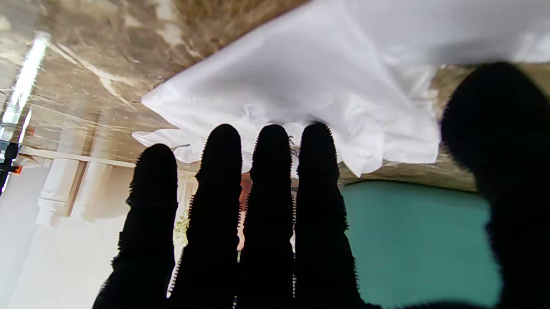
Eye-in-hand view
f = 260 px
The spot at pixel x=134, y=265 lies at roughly eight centimetres from the camera.
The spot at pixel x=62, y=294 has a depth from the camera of fifty-nine centimetres.
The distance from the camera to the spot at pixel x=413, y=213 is twenty-seven centimetres.
